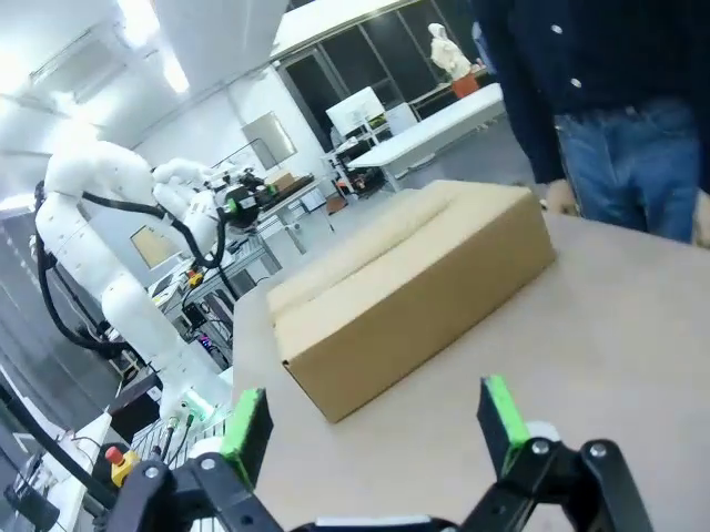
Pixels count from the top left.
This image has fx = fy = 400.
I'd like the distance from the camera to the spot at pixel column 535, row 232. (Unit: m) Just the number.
0.453
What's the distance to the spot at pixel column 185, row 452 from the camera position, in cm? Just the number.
77.9
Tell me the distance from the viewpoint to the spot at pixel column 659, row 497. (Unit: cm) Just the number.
18.2
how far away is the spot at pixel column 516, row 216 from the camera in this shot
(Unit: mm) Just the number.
439
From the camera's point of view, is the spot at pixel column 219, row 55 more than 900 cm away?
No.
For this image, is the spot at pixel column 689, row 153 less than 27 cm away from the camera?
No.
